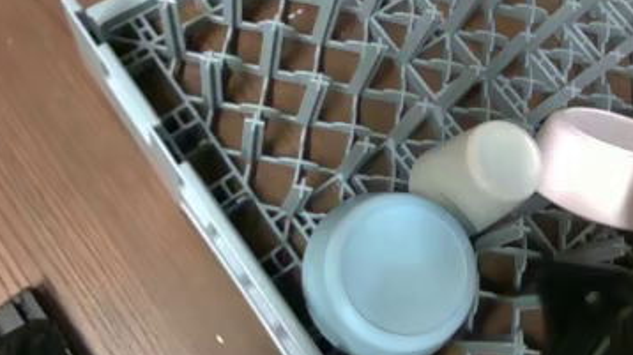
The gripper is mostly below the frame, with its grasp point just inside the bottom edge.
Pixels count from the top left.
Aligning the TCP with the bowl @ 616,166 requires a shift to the right.
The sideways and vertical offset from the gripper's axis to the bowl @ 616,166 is 19cm right and 11cm down.
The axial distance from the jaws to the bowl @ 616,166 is 27cm.
